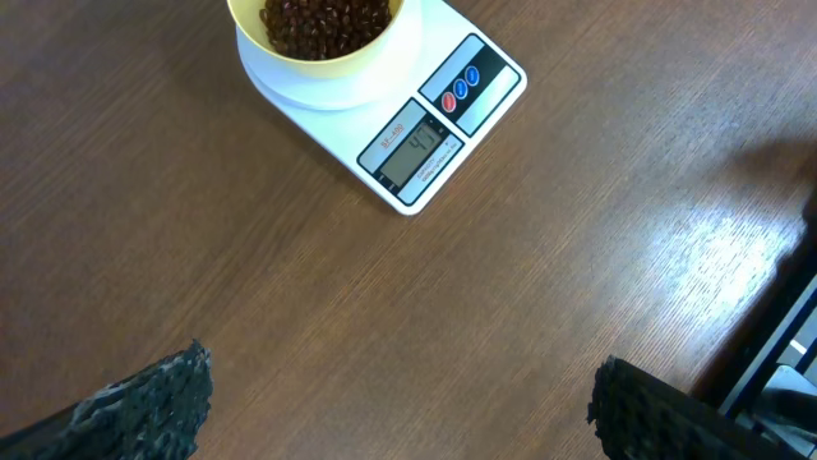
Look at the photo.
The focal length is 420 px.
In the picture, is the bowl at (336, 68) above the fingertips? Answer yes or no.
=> yes
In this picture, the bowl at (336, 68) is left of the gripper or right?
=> left
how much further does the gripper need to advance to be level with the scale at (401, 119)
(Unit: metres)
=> 0.254
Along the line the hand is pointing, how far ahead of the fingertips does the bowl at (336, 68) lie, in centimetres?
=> 22.3
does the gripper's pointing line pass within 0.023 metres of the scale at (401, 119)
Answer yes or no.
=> yes
